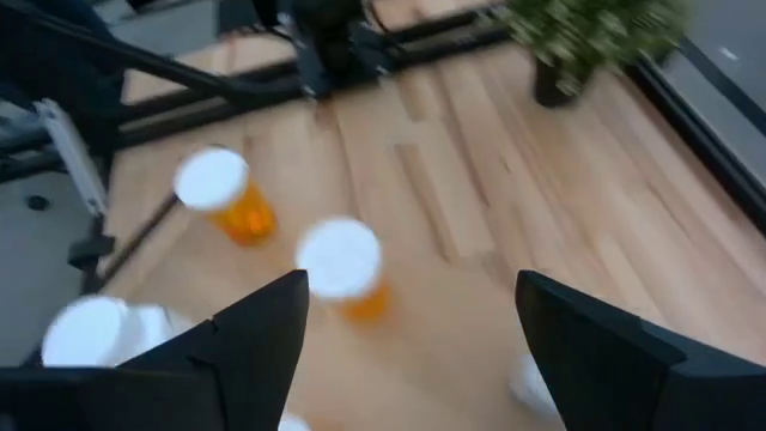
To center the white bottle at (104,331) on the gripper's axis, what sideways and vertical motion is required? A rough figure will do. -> The in-plane displacement from the gripper axis to the white bottle at (104,331) amounts to 144 mm to the left and 61 mm down.
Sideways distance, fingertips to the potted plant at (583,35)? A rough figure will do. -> About 180 mm to the right, I think.
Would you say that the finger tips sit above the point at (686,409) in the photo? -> Yes.
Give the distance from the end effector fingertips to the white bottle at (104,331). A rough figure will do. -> Approximately 167 mm.
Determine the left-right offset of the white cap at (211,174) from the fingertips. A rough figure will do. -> 117 mm to the left to line up with the white cap at (211,174).
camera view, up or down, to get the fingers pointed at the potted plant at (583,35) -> Up, in its own frame.
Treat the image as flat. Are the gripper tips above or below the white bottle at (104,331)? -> In the image, the gripper tips are above the white bottle at (104,331).
